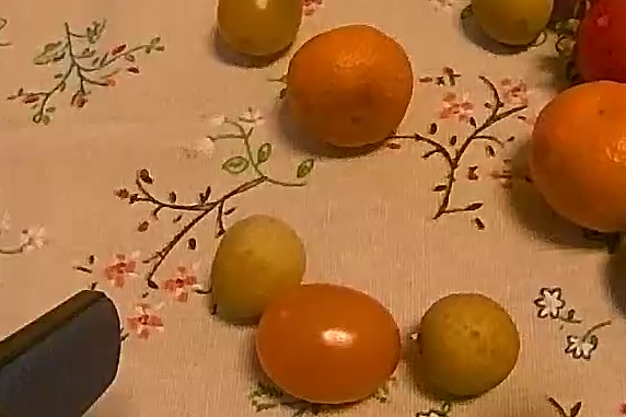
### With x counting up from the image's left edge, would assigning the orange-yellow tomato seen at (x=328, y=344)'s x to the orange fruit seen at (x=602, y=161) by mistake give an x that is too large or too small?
too small

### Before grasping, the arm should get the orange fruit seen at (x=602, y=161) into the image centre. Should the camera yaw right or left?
right

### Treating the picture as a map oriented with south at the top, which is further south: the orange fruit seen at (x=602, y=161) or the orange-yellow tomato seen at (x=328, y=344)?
the orange fruit

